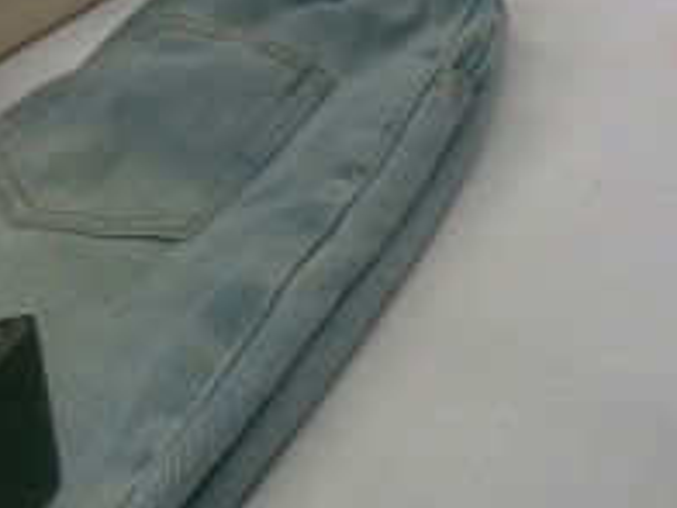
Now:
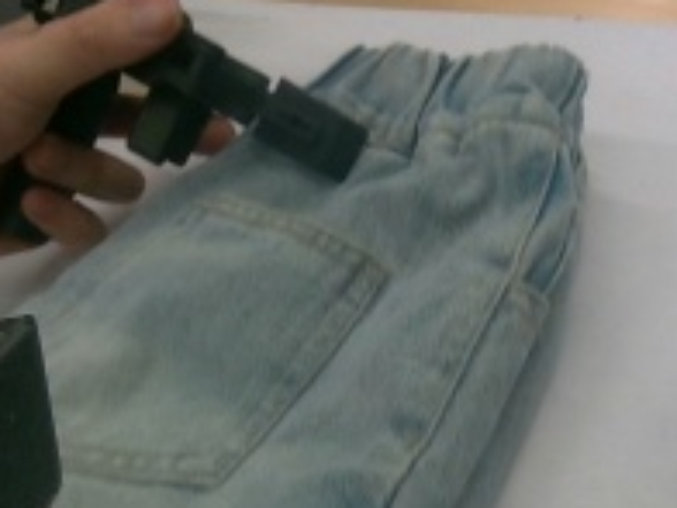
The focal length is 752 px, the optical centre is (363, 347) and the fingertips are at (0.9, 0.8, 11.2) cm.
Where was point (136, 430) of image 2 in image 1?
[113, 202]
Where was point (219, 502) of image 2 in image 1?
[189, 249]
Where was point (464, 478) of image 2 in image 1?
[403, 208]
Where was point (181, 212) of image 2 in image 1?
[137, 29]
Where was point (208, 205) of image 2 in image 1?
[163, 21]
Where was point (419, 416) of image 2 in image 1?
[361, 164]
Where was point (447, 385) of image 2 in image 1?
[385, 142]
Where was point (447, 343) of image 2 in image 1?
[385, 112]
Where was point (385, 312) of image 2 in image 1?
[331, 108]
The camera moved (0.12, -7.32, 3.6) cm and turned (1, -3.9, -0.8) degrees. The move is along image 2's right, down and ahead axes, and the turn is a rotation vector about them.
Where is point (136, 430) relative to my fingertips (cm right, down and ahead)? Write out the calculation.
In image 1: (113, 202)
Lens distortion: small
Corrected for the turn = (113, 202) rotated by (-1, 3.9, 0.8) degrees = (171, 215)
Disparity in y = 215 - 430 = -215 px
Pixels from centre = 215 - 347 = -132 px
Depth = (focal length * move down - pixels from centre * move ahead) / disparity = (752 * (-7.32) - (-132) * 3.6) / (-215) = (-5504.64 - (-475.2)) / (-215) = -5029.44 / (-215) = 23.4 cm
Right of the camera = (x - centre x) * depth / focal length = (136 - 363) * 23.4 / 752 = -7.1 cm
Down from the camera = (y - centre y) * depth / focal length = (430 - 347) * 23.4 / 752 = 2.6 cm
Offset = (right, down, depth) - fingertips = (-7.1, 2.6, 23.4) - (0.9, 0.8, 11.2) = (-8.0, 1.8, 12.2) cm
Would the fingertips close on that exact spot? no
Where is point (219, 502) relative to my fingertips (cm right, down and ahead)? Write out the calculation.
In image 1: (189, 249)
Lens distortion: small
Corrected for the turn = (189, 249) rotated by (-1, 3.9, 0.8) degrees = (244, 261)
Disparity in y = 261 - 502 = -241 px
Pixels from centre = 261 - 347 = -86 px
Depth = (focal length * move down - pixels from centre * move ahead) / disparity = (752 * (-7.32) - (-86) * 3.6) / (-241) = (-5504.64 - (-309.6)) / (-241) = -5195.04 / (-241) = 21.6 cm
Right of the camera = (x - centre x) * depth / focal length = (219 - 363) * 21.6 / 752 = -4.1 cm
Down from the camera = (y - centre y) * depth / focal length = (502 - 347) * 21.6 / 752 = 4.5 cm
Offset = (right, down, depth) - fingertips = (-4.1, 4.5, 21.6) - (0.9, 0.8, 11.2) = (-5.0, 3.7, 10.4) cm
Would the fingertips close on that exact spot? no
